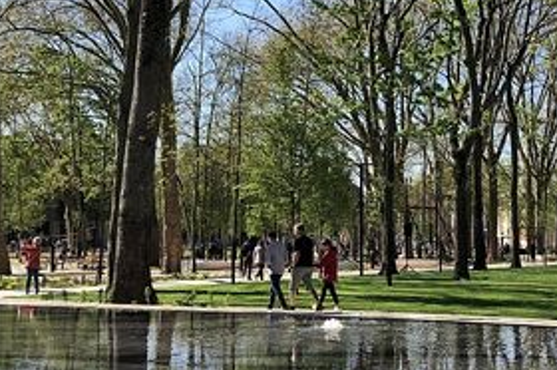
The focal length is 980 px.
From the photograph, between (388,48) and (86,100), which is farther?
(86,100)

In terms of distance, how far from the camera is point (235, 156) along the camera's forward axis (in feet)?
188

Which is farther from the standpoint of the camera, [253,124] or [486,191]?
[486,191]

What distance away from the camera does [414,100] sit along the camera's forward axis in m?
27.7

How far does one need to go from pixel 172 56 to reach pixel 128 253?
54.7 ft

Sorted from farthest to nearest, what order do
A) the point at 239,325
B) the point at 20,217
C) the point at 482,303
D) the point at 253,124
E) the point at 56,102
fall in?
the point at 20,217
the point at 56,102
the point at 253,124
the point at 482,303
the point at 239,325

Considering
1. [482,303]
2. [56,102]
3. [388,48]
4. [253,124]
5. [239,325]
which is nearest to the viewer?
[239,325]

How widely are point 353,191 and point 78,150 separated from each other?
15609 millimetres

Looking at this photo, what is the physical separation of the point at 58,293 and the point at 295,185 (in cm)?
1148

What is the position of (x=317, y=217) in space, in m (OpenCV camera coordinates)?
(1.63, 1.36, 40.74)

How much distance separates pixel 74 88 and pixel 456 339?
34929 mm

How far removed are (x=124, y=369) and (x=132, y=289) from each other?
10.6 meters

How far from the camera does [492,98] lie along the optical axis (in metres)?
37.9

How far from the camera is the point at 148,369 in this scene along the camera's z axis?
38.3 feet

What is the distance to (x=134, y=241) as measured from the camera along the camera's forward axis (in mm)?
22077

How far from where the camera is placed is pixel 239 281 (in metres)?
35.5

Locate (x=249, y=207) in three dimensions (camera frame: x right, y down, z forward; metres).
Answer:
(-1.23, 0.99, 43.16)

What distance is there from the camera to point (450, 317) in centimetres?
1816

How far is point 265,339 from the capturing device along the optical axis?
15040 mm

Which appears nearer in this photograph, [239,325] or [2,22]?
[239,325]

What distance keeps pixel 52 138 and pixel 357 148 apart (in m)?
21.7

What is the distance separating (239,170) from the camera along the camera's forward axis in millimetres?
42263

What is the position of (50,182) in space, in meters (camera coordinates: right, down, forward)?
(-11.27, -0.18, 50.35)
